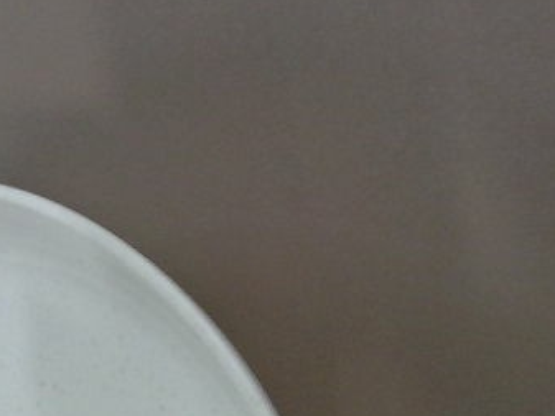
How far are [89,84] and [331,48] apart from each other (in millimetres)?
69

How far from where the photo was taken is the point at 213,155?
19.9 cm

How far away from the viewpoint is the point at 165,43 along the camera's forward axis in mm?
201

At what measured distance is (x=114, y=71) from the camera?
20.7cm

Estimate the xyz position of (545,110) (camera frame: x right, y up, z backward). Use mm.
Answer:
(59, 21, -170)

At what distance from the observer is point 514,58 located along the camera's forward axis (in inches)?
6.77

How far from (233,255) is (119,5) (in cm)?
7.3

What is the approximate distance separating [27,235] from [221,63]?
6.8 centimetres

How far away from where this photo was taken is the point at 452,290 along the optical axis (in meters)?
0.18

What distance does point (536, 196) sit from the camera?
17.2cm

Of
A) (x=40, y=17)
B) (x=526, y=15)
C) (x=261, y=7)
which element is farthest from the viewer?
(x=40, y=17)

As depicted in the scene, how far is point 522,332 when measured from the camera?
0.17m

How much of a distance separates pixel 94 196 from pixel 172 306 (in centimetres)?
4.1

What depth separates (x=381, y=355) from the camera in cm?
18.7

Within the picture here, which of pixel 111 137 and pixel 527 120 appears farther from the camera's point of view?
pixel 111 137

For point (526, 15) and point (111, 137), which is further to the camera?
point (111, 137)

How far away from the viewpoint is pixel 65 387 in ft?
0.66

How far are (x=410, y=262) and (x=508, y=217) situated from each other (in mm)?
25

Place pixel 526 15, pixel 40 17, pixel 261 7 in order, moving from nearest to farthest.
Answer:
pixel 526 15 < pixel 261 7 < pixel 40 17

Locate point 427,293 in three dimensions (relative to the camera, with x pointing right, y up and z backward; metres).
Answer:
(0.036, -0.021, -0.182)

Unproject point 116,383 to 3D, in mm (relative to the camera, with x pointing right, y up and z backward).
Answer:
(-42, -46, -197)

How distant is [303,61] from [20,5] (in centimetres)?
8.5
